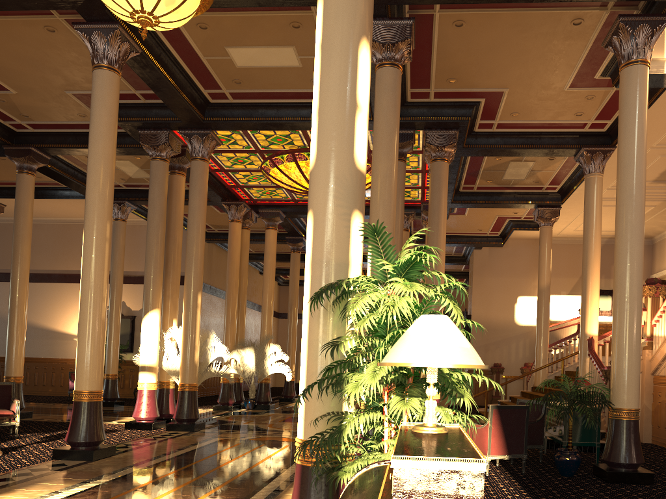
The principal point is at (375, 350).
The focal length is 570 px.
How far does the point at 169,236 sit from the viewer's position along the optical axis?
473 inches

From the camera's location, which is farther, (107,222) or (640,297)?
(107,222)

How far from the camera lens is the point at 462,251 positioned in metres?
23.3

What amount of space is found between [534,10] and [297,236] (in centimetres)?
1341

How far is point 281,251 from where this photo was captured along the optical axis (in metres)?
24.3

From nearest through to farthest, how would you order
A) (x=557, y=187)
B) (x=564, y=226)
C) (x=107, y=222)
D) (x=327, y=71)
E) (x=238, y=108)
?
1. (x=327, y=71)
2. (x=107, y=222)
3. (x=238, y=108)
4. (x=557, y=187)
5. (x=564, y=226)

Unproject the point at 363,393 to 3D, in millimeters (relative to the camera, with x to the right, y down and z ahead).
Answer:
(-66, 221, 2880)

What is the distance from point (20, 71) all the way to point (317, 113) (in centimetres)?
908

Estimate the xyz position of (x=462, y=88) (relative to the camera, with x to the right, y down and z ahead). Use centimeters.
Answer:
(141, -452, 975)

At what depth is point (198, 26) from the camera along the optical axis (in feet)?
26.8

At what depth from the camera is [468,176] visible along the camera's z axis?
14208mm

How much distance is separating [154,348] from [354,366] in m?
8.88

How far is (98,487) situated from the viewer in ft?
19.6

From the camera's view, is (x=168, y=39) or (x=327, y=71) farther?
(x=168, y=39)

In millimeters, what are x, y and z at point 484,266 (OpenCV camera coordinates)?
(4020, -3187, 21410)

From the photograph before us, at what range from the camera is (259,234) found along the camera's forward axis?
2098cm

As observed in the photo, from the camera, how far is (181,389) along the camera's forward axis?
11.0 metres

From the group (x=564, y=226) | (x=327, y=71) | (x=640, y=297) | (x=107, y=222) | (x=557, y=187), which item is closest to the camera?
(x=327, y=71)

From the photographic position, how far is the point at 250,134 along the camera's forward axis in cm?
1195

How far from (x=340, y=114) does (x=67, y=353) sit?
19.8 meters

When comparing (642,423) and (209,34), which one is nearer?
(209,34)

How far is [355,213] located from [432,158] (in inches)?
321

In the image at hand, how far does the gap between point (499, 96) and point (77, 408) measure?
8.44 metres
